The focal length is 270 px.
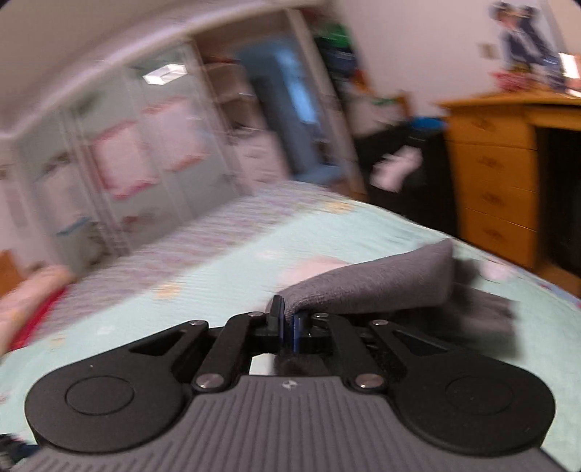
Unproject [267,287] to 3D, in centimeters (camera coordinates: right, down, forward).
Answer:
(-5.0, 9.8, 54.1)

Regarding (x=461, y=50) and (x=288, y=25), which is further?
(x=288, y=25)

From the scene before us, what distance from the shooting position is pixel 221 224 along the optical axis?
115.7 centimetres

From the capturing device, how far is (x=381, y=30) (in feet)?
4.954

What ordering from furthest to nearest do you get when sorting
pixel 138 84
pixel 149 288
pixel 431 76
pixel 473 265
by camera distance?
pixel 138 84 → pixel 431 76 → pixel 149 288 → pixel 473 265

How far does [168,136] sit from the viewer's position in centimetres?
206.0

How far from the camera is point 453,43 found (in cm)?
104.7

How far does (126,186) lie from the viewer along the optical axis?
2.061 metres

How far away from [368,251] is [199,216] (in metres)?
2.058

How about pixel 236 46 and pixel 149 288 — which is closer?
pixel 149 288

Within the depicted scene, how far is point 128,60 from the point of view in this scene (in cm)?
170.6

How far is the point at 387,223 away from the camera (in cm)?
59.6

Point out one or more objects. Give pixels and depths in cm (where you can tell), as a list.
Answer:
- dark grey garment (381, 283)
- bed (218, 261): 77.0 cm

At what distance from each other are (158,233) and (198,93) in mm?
1311

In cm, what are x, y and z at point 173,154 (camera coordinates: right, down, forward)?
(-103.7, -73.9, 211.2)

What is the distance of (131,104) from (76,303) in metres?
1.785

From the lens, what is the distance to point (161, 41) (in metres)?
1.731

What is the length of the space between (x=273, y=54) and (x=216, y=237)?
2572mm
